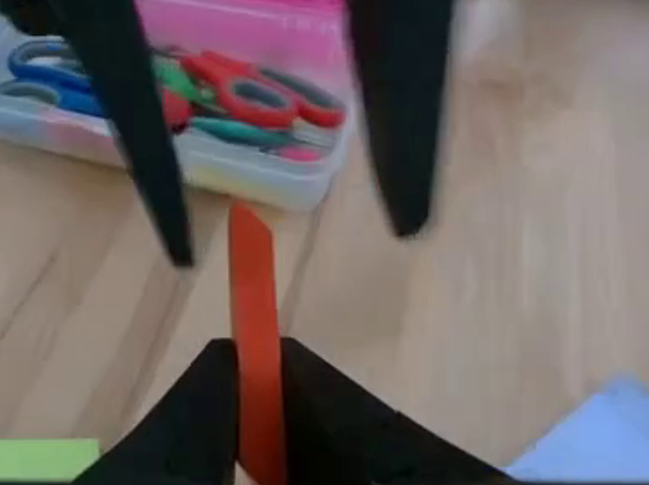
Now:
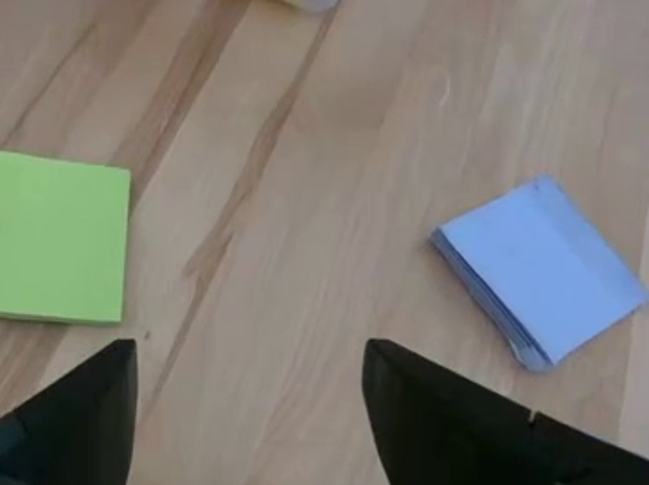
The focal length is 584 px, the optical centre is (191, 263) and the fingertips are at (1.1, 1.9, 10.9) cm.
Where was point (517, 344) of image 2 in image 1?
out of view
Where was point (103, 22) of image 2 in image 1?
[65, 253]
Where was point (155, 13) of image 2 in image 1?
[123, 231]
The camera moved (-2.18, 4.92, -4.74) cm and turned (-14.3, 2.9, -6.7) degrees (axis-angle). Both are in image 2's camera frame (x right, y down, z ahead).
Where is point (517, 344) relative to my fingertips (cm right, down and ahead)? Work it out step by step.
Same point in image 1: out of view, so can't triangulate
Depth: about 25.6 cm
Right of the camera = (x - centre x) * depth / focal length = (517 - 191) * 25.6 / 584 = 14.3 cm
Down from the camera = (y - centre y) * depth / focal length = (344 - 263) * 25.6 / 584 = 3.6 cm
Offset = (right, down, depth) - fingertips = (14.3, 3.6, 25.6) - (1.1, 1.9, 10.9) = (13.2, 1.7, 14.7) cm
Would the fingertips close on that exact spot? no
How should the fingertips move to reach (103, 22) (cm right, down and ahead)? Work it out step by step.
Same point in image 1: (65, 253)
Lens distortion: small
Without the rotation = (65, 253) rotated by (14.3, -2.9, 6.7) degrees = (39, 85)
Parallax in x = 39 - 103 = -64 px
Pixels from centre = 39 - 191 = -152 px
Depth = (focal length * move right - pixels from centre * move ahead) / parallax = (584 * (-2.18) - (-152) * (-4.74)) / (-64) = (-1273.12 - 720.48) / (-64) = -1993.6 / (-64) = 31.1 cm
Right of the camera = (x - centre x) * depth / focal length = (103 - 191) * 31.1 / 584 = -4.7 cm
Down from the camera = (y - centre y) * depth / focal length = (22 - 263) * 31.1 / 584 = -12.8 cm
Offset = (right, down, depth) - fingertips = (-4.7, -12.8, 31.1) - (1.1, 1.9, 10.9) = (-5.8, -14.7, 20.2) cm
Would the fingertips close on that exact spot? no
